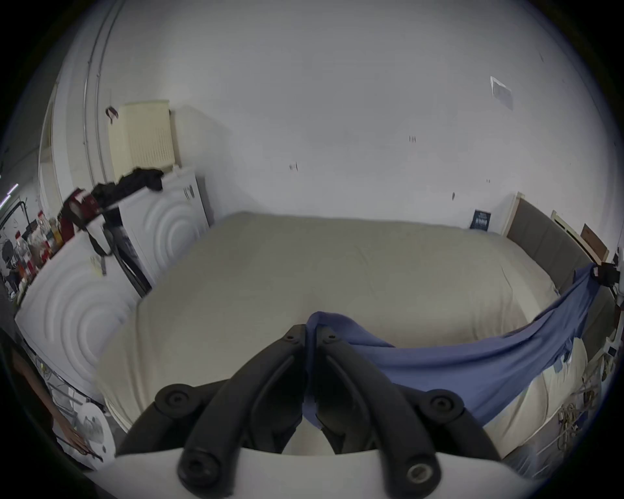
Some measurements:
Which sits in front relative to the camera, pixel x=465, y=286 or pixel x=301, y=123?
The nearer one is pixel x=465, y=286.
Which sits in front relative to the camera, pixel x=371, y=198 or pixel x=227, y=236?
The nearer one is pixel x=227, y=236.
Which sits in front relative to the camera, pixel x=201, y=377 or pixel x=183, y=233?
The nearer one is pixel x=201, y=377.
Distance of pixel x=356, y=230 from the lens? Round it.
It's about 34 in away.
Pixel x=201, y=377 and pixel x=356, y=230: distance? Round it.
Roughly 33 in.
